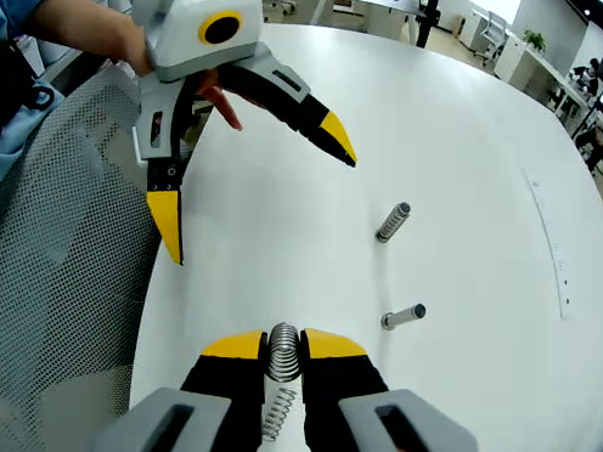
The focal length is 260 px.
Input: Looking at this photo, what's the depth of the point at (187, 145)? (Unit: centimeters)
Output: 30.0 cm, roughly.
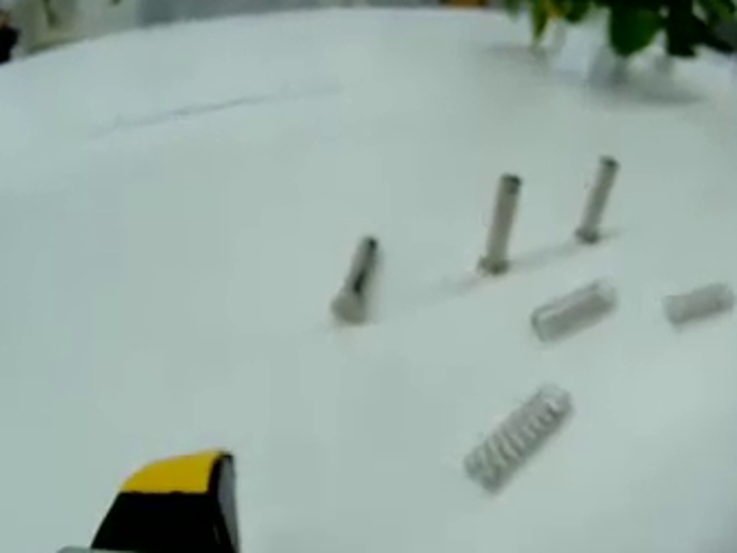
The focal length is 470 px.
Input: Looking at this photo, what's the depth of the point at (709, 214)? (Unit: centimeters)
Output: 31.9 cm, roughly.
